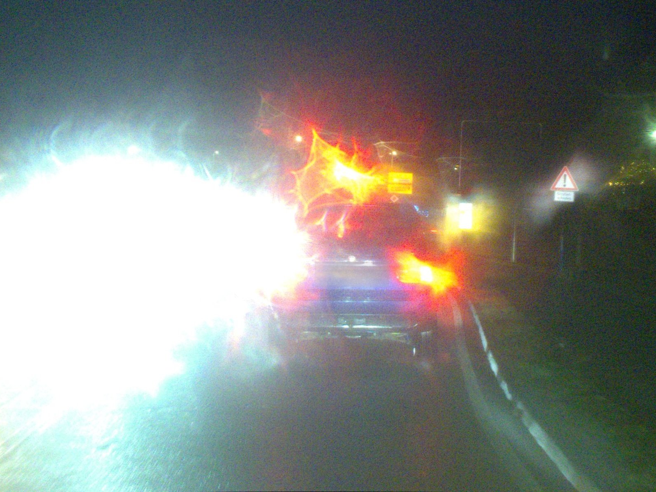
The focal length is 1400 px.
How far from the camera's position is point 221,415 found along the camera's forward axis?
10.7 metres

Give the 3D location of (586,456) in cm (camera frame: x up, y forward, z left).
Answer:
(-126, 848, -156)

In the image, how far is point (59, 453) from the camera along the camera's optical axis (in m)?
9.19

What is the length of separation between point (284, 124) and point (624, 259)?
29784 millimetres

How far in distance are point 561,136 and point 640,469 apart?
3500 centimetres

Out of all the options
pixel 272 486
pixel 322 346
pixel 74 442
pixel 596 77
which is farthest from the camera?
pixel 596 77

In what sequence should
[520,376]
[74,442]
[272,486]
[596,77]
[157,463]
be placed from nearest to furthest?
1. [272,486]
2. [157,463]
3. [74,442]
4. [520,376]
5. [596,77]

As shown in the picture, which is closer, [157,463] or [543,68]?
[157,463]

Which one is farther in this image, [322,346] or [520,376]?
[322,346]

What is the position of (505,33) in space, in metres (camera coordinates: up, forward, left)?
(6.32, 42.10, -5.32)

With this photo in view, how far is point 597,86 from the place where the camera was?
1652 inches

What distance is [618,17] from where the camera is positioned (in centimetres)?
4146

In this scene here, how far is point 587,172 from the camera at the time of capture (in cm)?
4219

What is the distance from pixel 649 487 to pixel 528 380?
5.42m

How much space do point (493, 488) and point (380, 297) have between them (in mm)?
5765

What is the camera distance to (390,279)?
45.1 feet

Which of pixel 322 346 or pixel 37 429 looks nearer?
pixel 37 429

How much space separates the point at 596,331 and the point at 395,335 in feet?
96.1

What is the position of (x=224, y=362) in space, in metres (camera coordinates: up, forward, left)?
(-1.16, 14.00, 1.03)

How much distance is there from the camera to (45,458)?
29.1 ft

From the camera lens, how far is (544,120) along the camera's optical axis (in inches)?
2067

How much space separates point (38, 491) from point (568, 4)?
36.1 meters

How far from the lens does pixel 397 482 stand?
27.0 feet
